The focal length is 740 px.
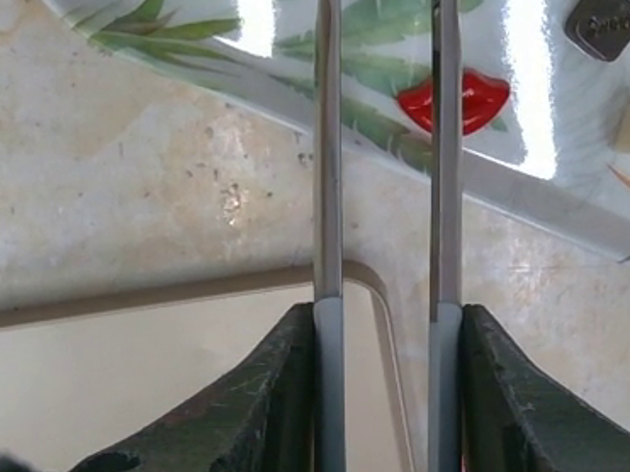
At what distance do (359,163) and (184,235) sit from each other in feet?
0.196

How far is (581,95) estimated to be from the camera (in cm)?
21.5

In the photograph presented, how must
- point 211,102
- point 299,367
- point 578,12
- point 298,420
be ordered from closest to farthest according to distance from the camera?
point 298,420 → point 299,367 → point 578,12 → point 211,102

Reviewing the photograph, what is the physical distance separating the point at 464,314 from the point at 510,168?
102mm

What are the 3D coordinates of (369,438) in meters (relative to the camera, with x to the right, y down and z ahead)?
(0.020, 0.070, 0.256)

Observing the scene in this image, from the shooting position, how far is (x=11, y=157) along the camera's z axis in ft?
0.769

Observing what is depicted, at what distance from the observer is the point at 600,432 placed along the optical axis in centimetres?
8.2

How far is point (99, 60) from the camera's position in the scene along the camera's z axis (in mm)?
225

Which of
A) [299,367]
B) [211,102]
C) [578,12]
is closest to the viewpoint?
[299,367]

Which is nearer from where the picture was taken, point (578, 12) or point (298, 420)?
point (298, 420)

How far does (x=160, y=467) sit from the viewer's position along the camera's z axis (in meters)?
0.073

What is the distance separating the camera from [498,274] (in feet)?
0.782

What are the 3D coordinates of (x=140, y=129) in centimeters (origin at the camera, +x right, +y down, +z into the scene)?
(-5.2, -3.2, 23.0)

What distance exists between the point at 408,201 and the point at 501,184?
30 mm

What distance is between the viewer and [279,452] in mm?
84

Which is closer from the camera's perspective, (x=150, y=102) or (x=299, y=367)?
(x=299, y=367)

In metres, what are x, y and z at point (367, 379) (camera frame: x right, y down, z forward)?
(0.019, 0.048, 0.249)

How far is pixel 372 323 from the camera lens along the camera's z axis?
24.3 centimetres

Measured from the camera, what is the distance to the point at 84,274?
24.4 cm

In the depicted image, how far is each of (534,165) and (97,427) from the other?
0.168 metres

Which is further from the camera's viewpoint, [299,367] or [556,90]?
[556,90]

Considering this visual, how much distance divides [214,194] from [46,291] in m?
0.063

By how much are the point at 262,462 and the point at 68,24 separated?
0.521 feet
